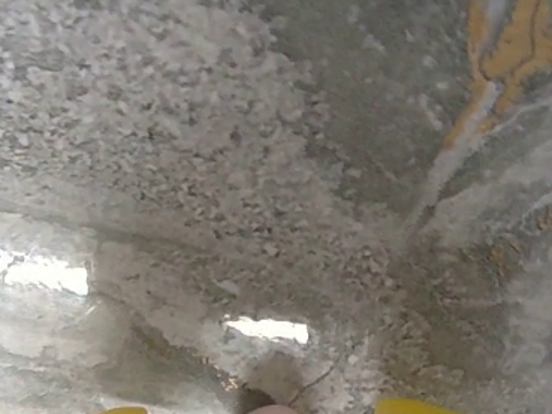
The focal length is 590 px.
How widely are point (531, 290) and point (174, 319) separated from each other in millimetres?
56

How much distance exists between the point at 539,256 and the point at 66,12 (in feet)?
0.25

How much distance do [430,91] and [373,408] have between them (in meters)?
0.05

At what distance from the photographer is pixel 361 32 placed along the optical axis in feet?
0.25

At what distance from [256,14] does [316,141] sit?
0.062 ft

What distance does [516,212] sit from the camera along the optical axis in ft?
0.28

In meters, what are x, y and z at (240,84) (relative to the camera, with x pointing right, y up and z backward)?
(-0.005, 0.017, -0.080)

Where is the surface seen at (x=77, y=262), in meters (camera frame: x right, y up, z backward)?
(-0.031, -0.009, -0.091)

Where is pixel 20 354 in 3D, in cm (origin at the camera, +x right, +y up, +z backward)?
(-4.4, -2.5, -9.8)

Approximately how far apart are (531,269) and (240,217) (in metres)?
0.04

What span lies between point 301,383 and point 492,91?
55 mm

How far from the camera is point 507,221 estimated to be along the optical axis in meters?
0.09

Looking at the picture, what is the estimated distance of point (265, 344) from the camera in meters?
0.10

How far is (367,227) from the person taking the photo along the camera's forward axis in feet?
0.29

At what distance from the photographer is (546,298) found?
0.09 meters

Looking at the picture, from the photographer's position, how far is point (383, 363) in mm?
96

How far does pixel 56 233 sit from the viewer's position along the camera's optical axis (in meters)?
0.09

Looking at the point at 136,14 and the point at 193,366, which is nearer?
the point at 136,14

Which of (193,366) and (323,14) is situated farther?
(193,366)

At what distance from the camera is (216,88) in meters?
0.08
